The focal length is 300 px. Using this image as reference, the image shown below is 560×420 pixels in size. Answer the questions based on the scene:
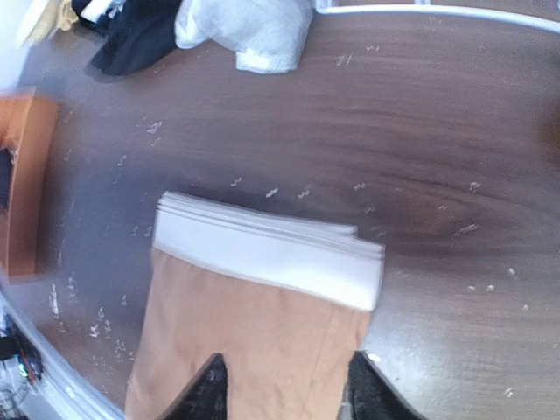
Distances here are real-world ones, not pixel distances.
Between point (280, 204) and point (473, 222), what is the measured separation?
0.118 m

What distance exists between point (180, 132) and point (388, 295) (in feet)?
0.626

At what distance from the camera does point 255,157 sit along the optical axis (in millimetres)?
196

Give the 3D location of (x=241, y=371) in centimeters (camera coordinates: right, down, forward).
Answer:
(-3.0, 11.8, 19.1)

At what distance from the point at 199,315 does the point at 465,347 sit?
0.186 m

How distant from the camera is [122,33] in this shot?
0.209 metres

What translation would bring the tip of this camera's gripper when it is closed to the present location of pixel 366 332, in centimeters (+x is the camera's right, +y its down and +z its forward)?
(4.8, 2.1, 7.4)

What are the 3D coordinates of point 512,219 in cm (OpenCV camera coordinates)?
(13.0, 0.6, 13.5)

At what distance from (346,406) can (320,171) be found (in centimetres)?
15.8

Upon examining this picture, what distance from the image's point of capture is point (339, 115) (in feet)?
0.574

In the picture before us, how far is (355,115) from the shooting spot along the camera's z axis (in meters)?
0.171

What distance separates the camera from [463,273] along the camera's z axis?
0.478 feet

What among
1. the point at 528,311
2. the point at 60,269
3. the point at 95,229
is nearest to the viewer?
the point at 528,311

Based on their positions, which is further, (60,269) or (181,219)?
(60,269)

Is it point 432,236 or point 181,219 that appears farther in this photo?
point 181,219

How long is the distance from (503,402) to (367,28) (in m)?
0.264

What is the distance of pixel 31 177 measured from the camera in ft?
0.994

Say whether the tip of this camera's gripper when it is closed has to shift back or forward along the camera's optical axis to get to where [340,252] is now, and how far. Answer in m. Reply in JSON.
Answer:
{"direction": "forward", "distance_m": 0.081}

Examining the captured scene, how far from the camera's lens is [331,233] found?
0.176 m

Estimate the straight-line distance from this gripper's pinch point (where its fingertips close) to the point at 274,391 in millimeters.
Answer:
117

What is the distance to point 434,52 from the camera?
152mm

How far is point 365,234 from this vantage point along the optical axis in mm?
168

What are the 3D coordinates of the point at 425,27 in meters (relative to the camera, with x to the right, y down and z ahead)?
(0.092, -0.117, 0.154)

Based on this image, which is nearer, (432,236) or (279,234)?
(432,236)

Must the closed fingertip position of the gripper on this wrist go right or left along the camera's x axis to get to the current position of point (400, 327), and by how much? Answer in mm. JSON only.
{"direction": "right", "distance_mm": 68}

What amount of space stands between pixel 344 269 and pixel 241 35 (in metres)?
0.155

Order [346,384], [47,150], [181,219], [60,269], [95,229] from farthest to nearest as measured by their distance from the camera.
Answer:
[47,150] > [60,269] > [95,229] > [181,219] > [346,384]
